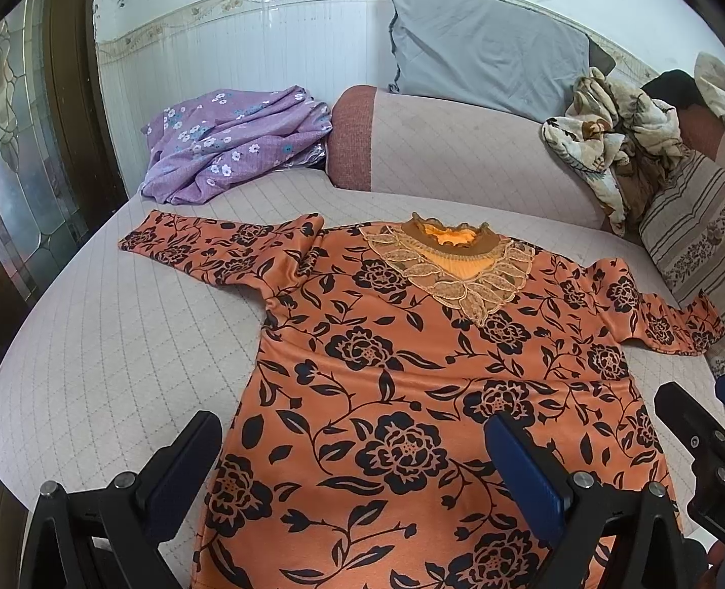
- measured depth of the surface at (x=303, y=225) (meters): 0.411
- the surface at (x=126, y=499) depth estimate (meters): 0.046
- depth margin the surface at (x=101, y=356) over the surface at (x=453, y=538) (meters): 0.108
- the surface at (x=575, y=121) z distance from camera (meters): 0.517
- straight-line distance the surface at (x=453, y=538) to the surface at (x=303, y=225) (meters): 0.394
- the surface at (x=229, y=289) range from camera (meters): 0.368
- spatial distance the surface at (x=575, y=121) to the surface at (x=229, y=289) (meters): 0.807
